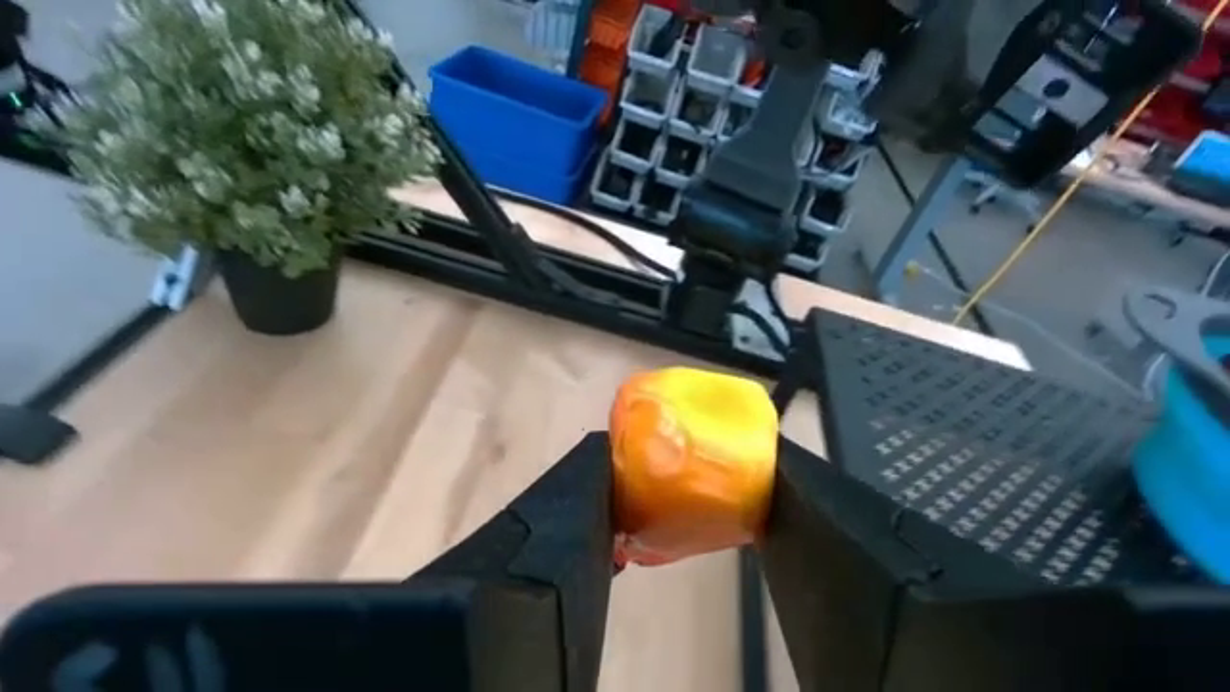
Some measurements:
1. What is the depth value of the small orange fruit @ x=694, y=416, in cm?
9 cm
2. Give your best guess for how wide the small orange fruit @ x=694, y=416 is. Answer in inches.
1 in
